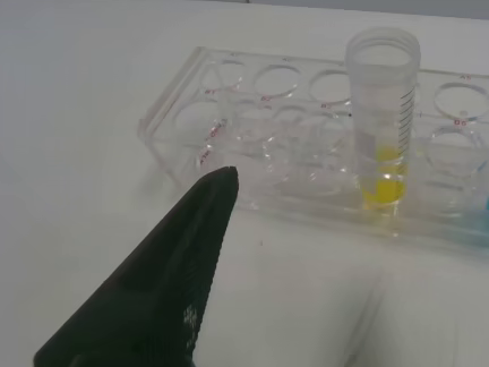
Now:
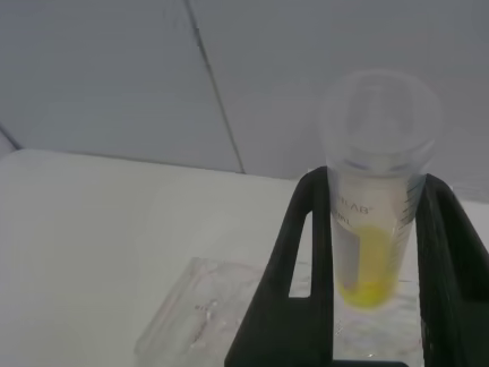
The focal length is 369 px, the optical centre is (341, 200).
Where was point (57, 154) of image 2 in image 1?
out of view
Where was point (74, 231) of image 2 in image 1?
[59, 64]
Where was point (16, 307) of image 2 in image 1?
[5, 134]
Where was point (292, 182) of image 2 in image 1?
[306, 11]
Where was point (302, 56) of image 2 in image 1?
out of view
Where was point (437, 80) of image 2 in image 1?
out of view
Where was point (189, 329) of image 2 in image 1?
[200, 148]
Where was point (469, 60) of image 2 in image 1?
out of view
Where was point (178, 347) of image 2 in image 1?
[189, 165]
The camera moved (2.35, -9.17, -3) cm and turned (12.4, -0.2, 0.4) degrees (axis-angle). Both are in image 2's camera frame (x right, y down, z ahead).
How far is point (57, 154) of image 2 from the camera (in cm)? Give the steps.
Match in image 1: out of view, so can't triangulate
Depth ≈ 54.6 cm
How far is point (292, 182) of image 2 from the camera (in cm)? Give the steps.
Match in image 1: (306, 11)
Lens distortion: small
With the camera's turn undone = (306, 11) rotated by (-12.4, 0.2, -0.4) degrees = (309, 103)
Disparity in y = 103 − 182 = -79 px
Pixels from centre = 103 − 200 = -97 px
Depth = (focal length × move down − pixels from centre × move ahead) ÷ disparity = (369 × (-9.17) − (-97) × (-3)) ÷ (-79) = (-3383.73 − 291) ÷ (-79) = -3674.73 ÷ (-79) = 46.5 cm
